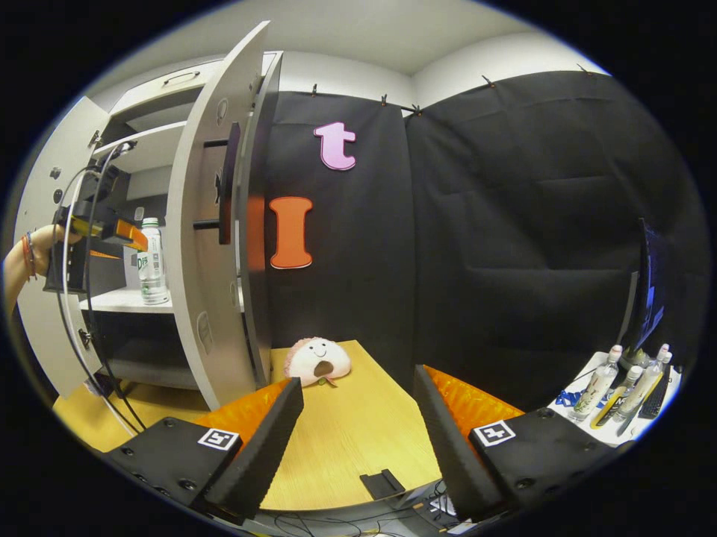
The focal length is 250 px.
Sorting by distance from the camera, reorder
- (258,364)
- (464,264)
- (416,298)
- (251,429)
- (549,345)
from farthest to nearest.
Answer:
(416,298) → (464,264) → (549,345) → (258,364) → (251,429)

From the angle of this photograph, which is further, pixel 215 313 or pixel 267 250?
pixel 267 250

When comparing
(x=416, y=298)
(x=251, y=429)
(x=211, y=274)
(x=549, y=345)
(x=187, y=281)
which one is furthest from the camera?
(x=416, y=298)

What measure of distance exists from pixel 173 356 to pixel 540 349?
1311 mm

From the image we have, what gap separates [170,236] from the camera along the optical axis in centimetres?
15.5

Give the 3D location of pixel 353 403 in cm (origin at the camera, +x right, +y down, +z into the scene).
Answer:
(-1.2, 45.4, 59.7)

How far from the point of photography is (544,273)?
0.683 m

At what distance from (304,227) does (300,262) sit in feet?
0.509

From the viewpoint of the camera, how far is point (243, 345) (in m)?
0.404

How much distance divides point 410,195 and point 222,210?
1.042 meters

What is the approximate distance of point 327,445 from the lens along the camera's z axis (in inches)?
16.02

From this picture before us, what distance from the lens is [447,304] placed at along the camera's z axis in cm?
103.0

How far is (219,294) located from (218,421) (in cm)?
25.0

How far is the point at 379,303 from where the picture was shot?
1.081 m

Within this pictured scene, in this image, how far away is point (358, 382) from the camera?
0.718m

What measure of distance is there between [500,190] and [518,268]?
357 mm

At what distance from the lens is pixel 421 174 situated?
109.1 cm

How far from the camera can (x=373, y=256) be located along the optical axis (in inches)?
41.06

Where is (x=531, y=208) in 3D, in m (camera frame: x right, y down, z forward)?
(0.646, -0.258, 0.687)

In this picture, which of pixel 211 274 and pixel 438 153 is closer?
pixel 211 274

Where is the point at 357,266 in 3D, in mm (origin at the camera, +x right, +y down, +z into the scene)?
(-5, -9, 1015)

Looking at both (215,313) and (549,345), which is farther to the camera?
(549,345)

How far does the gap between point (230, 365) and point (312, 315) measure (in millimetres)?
682
